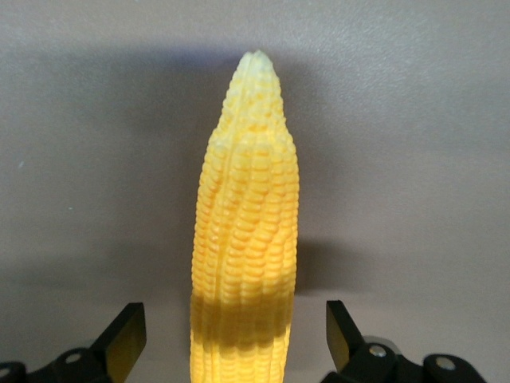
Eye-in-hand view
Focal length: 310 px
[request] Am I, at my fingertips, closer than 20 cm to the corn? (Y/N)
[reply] Y
